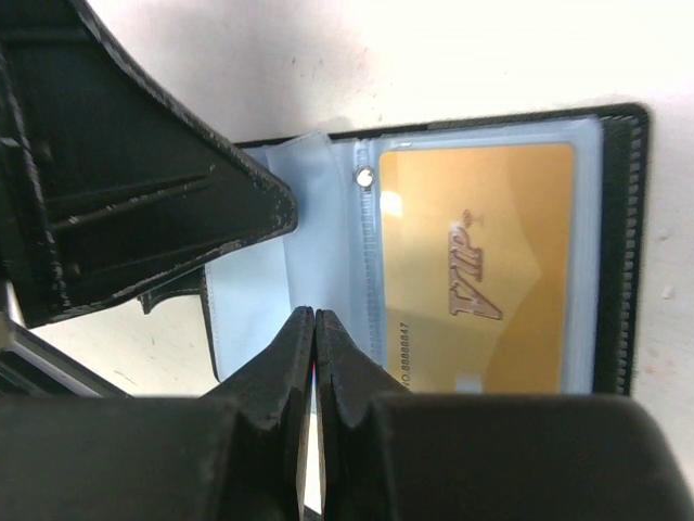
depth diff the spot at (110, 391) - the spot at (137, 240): 13.1 cm
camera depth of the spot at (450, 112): 14.6 cm
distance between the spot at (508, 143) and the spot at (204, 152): 8.4 cm
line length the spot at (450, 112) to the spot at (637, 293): 7.4 cm
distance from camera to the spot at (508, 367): 14.6 cm
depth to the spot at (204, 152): 13.0 cm
